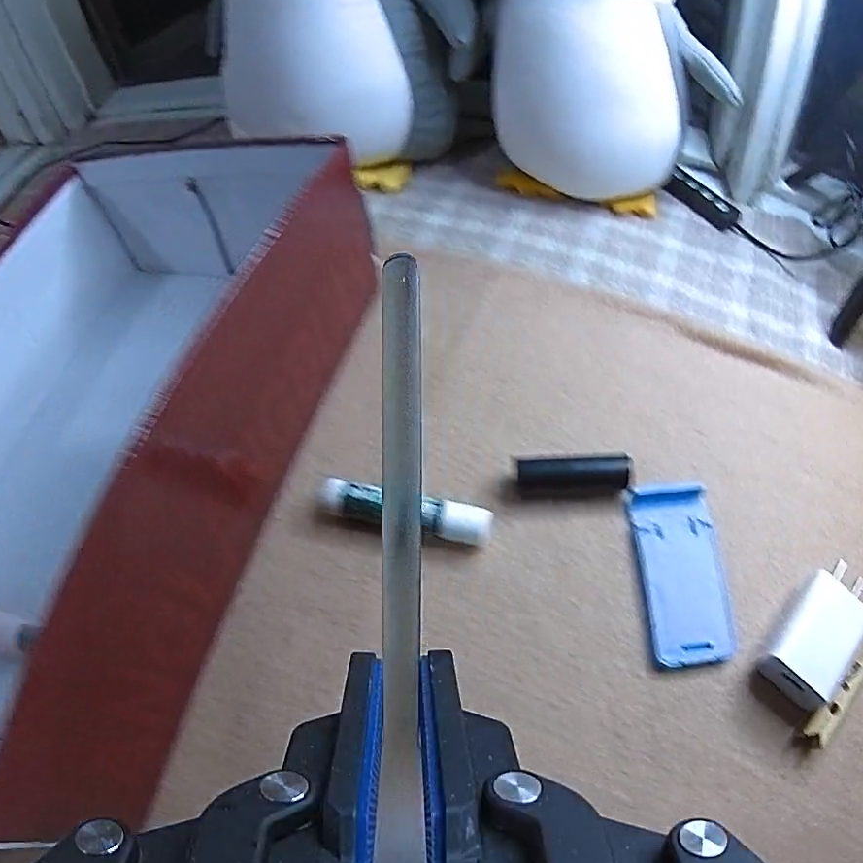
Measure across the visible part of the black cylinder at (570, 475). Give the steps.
Physical size ≈ 5.0 cm
Opposite edges: (515, 478), (631, 473)
Apparent size = √((631 - 515)² + (478 - 473)²) = 116 px
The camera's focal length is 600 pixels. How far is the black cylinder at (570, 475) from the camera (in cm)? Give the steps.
Depth = focal length · physical size / apparent size = 600 · 5.0 / 116 = 25.9 cm
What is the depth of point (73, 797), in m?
0.168
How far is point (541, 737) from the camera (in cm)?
21.6
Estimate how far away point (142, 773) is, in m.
0.210
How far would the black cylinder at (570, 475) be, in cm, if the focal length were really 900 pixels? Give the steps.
Depth = focal length · physical size / apparent size = 900 · 5.0 / 116 = 38.8 cm
